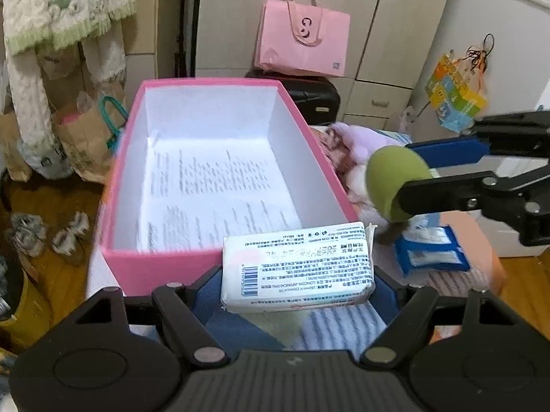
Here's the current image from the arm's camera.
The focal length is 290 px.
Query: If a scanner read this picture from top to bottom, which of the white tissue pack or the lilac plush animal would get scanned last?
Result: the white tissue pack
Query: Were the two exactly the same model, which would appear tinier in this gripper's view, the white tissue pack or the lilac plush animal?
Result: the lilac plush animal
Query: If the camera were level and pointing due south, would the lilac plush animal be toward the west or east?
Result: west
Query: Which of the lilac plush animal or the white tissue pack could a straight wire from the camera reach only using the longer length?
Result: the lilac plush animal
